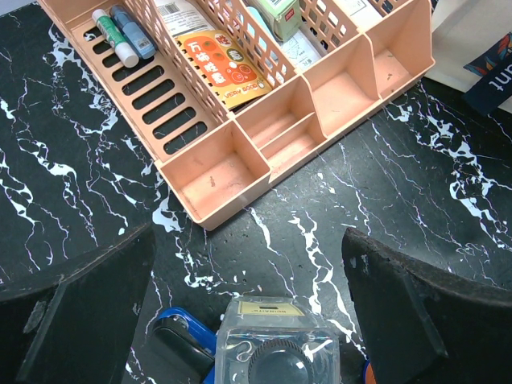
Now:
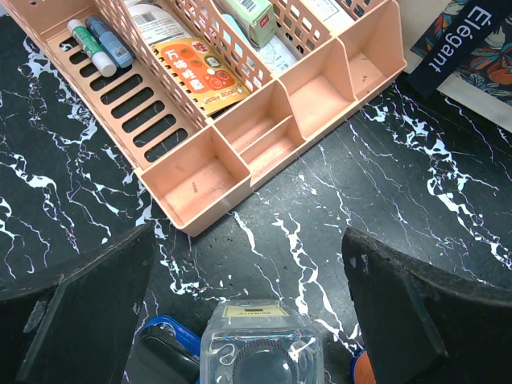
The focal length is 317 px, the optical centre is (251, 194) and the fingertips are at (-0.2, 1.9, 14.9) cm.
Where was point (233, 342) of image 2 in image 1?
[250, 340]
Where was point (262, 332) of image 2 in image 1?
[279, 331]
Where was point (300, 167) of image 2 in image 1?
[319, 165]
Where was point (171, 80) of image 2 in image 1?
[193, 72]
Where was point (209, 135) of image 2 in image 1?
[230, 130]
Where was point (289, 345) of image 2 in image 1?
[305, 346]
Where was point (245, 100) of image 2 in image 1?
[267, 95]
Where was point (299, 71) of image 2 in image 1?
[322, 67]
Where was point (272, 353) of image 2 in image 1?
[288, 353]
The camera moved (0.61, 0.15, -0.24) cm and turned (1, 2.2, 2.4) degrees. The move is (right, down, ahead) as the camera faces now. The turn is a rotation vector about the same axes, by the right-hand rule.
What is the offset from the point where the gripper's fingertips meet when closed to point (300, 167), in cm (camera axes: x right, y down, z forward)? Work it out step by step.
In image 1: (319, 165)
Lens distortion: small
Without the rotation = (319, 165) rotated by (-1, -2.2, -2.4) degrees = (305, 168)
Shift in x = 305 − 300 = 5 px, too small to triangulate
Estimated depth ≈ 38.3 cm
Right of the camera = (x − centre x) × depth ÷ focal length = (300 − 251) × 38.3 ÷ 317 = 5.9 cm
Down from the camera = (y − centre y) × depth ÷ focal length = (167 − 194) × 38.3 ÷ 317 = -3.3 cm
Offset = (right, down, depth) − fingertips = (5.9, -3.3, 38.3) − (-0.2, 1.9, 14.9) = (6.1, -5.2, 23.4) cm
Would closing now pinch that exact spot? no
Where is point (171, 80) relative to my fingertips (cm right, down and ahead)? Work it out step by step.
In image 1: (193, 72)
Lens distortion: small
Without the rotation = (193, 72) rotated by (-1, -2.2, -2.4) degrees = (176, 80)
Shift in x = 176 − 171 = 5 px, too small to triangulate
Estimated depth ≈ 32.4 cm
Right of the camera ≈ -8.2 cm
Down from the camera ≈ -11.8 cm
Offset = (right, down, depth) − fingertips = (-8.2, -11.8, 32.4) − (-0.2, 1.9, 14.9) = (-8.0, -13.7, 17.5) cm
Would closing now pinch that exact spot? no
